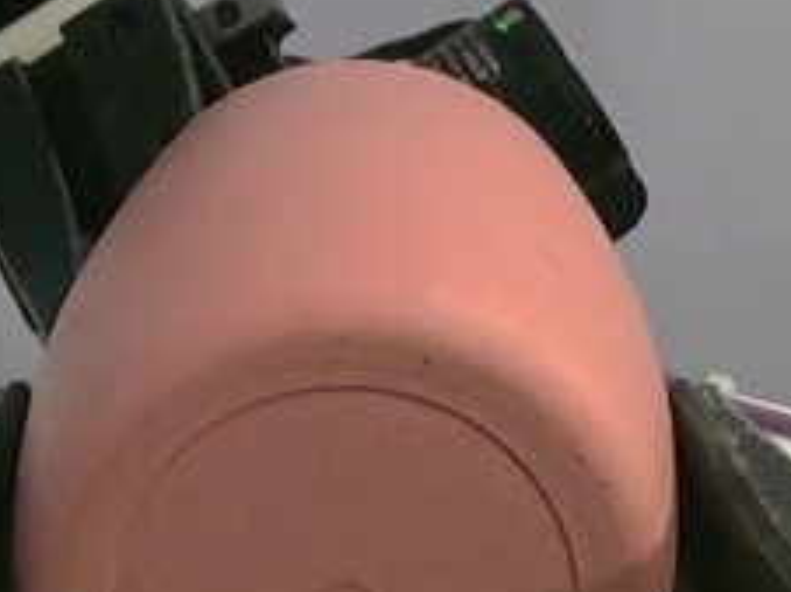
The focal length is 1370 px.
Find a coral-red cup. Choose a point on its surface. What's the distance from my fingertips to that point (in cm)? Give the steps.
Where the fingertips would meet: at (370, 405), depth ≈ 14.8 cm
Coral-red cup: at (341, 569), depth ≈ 10.7 cm
Ahead = object depth - fingertip depth = 10.7 - 14.8 = -4.1 cm
Right of the fingertips ≈ 0.0 cm
Down from the fingertips ≈ 0.6 cm
Total distance = sqrt(ahead^2 + right^2 + down^2) = sqrt((-4.1)^2 + 0.0^2 + 0.6^2) = 4.1 cm
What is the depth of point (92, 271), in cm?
12.6
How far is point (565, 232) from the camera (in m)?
0.129
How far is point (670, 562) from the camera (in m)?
0.114
